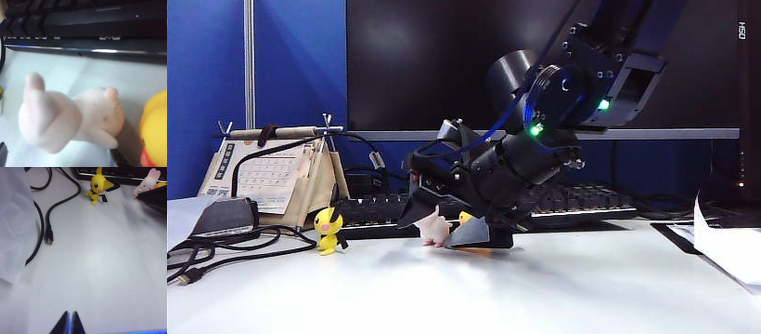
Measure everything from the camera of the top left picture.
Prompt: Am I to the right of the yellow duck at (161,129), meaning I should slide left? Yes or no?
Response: no

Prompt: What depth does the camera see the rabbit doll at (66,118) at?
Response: roughly 8.0 cm

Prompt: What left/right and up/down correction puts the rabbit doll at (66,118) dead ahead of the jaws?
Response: right: 0.6 cm; up: 2.4 cm

